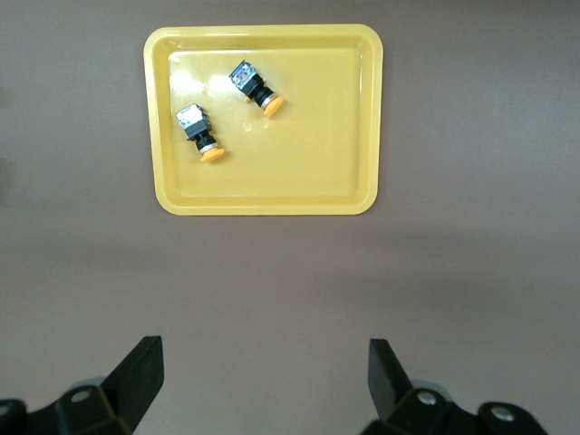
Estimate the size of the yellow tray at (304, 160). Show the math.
True span ≈ 33.5 cm
Edges: (149, 119), (379, 119)
Apparent span = 379 - 149 = 230 px
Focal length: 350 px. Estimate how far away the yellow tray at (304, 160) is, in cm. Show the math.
Distance from the camera = focal length * true span / apparent span = 350 * 33.5 / 230 = 51.0 cm
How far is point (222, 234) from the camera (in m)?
0.570
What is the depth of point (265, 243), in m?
0.571
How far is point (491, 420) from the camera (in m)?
0.094
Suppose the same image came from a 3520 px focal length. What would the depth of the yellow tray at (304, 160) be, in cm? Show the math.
Distance from the camera = focal length * true span / apparent span = 3520 * 33.5 / 230 = 512.7 cm
